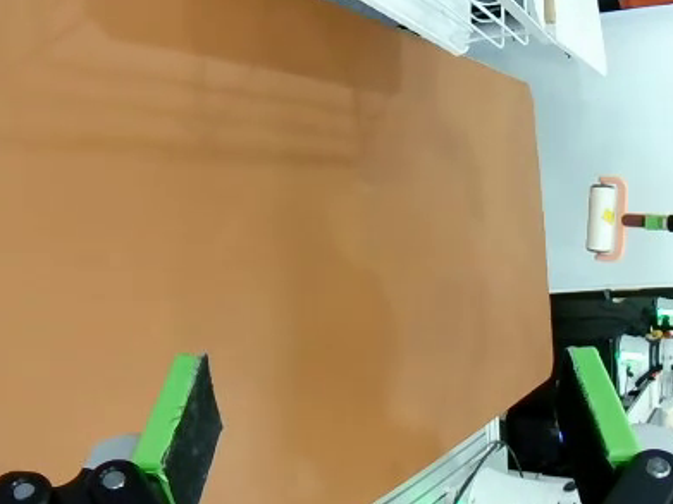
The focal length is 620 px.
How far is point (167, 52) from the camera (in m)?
0.51
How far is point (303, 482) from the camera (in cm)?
58.0
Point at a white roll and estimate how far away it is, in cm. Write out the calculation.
Position in the image: (605, 196)
Edge pixels: (602, 184), (602, 252)
Size in the image = 252 - 184 = 68 px
Actual size ≈ 10.8 cm
Depth = focal length · actual size / size in the image = 620 · 10.8 / 68 = 98.5 cm
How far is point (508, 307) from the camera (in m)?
1.05
